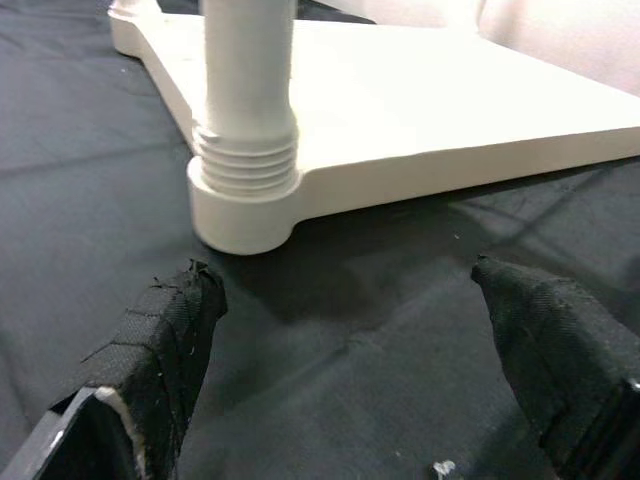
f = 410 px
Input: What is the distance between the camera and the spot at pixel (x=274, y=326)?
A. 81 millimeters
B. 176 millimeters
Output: B.
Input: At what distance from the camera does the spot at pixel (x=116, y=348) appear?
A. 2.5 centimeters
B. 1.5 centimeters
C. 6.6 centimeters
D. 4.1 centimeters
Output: C.
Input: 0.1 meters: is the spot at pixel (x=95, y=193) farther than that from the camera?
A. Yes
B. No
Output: A.
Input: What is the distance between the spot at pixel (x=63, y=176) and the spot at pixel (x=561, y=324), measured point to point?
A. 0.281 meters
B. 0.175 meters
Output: A.
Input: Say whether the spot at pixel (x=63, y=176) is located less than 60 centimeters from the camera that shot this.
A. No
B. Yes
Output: B.
